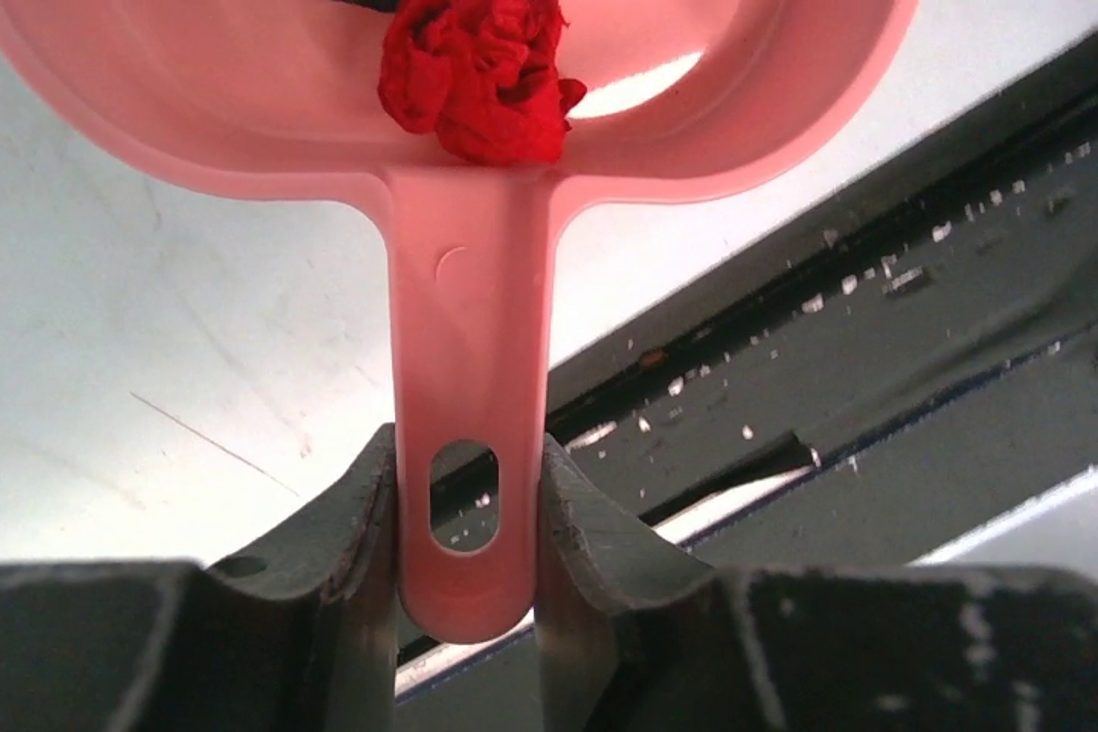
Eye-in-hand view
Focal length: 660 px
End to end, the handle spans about 3.3 in.
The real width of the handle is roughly 1.0 in.
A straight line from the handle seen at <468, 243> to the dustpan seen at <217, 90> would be 2.2 in long.
